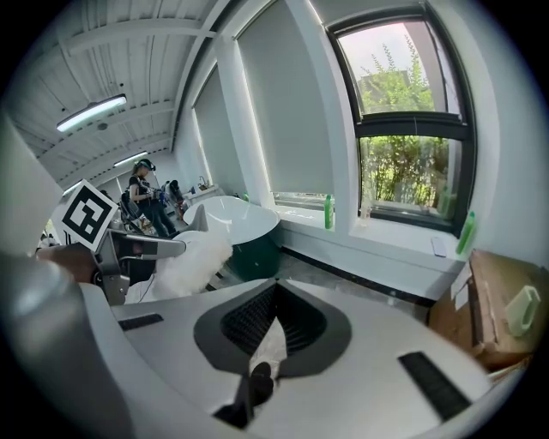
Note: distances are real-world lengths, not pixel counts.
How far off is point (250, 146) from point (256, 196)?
1.676ft

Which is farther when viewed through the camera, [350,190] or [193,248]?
[350,190]

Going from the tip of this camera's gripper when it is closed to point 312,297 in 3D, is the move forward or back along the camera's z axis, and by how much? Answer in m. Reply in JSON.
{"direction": "back", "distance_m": 0.031}

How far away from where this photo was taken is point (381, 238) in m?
0.630

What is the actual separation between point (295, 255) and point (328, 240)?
1.524 ft

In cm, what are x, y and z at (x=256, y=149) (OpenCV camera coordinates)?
(-19.3, -67.6, 119.7)

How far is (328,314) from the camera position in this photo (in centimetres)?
5.7

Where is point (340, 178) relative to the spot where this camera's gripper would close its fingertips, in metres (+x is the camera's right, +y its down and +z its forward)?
(0.358, -0.262, 0.538)

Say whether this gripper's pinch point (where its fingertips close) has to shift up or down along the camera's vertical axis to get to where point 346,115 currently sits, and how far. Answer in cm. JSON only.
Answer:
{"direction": "up", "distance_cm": 58.5}

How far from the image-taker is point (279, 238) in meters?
1.330

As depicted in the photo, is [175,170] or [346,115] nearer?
[346,115]

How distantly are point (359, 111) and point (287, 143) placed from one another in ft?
1.928

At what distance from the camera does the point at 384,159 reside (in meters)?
0.737

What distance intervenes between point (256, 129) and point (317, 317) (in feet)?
4.728

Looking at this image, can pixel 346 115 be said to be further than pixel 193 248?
Yes

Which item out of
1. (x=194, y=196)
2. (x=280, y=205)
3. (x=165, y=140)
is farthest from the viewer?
(x=165, y=140)

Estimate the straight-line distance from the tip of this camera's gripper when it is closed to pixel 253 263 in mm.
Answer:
903

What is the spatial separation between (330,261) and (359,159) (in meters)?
0.784

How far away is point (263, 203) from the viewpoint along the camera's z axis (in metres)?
1.373

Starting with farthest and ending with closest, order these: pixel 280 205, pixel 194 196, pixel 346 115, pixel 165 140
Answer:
pixel 165 140 → pixel 194 196 → pixel 280 205 → pixel 346 115

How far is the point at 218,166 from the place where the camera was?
6.630ft

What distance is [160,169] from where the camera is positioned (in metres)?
3.654

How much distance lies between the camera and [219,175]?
2.113 meters

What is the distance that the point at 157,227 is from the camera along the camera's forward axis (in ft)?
5.151

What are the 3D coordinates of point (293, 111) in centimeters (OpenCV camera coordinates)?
(13.2, -79.7, 81.5)

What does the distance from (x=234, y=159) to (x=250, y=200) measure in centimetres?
65.1

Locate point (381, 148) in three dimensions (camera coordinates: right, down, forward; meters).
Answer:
(0.767, -0.501, 0.726)
